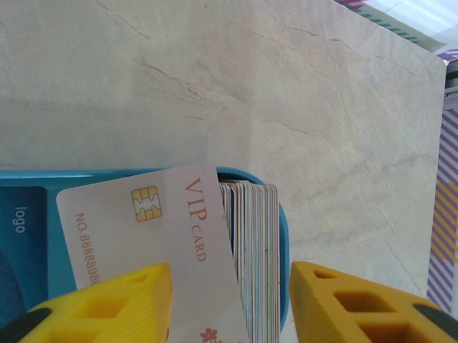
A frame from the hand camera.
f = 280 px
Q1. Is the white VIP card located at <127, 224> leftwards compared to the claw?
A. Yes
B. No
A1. A

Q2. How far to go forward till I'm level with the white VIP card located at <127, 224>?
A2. 9 mm

